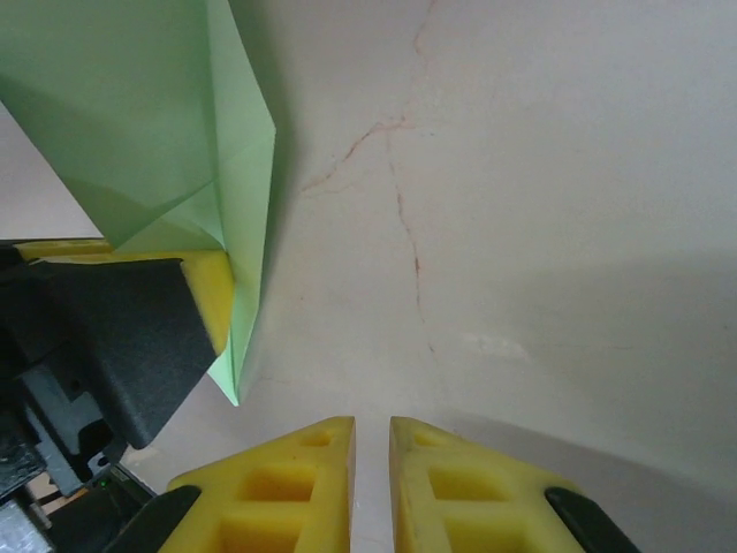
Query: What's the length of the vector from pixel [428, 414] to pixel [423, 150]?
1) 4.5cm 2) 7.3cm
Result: 2
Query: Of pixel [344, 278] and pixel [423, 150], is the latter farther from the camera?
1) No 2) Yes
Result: 1
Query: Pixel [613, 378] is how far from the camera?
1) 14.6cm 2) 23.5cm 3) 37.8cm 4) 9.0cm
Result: 4
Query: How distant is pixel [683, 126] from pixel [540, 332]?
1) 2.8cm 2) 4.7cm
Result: 2
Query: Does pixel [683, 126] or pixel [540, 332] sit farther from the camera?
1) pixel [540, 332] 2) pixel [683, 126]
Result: 1
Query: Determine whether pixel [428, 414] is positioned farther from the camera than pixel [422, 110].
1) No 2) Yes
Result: 2
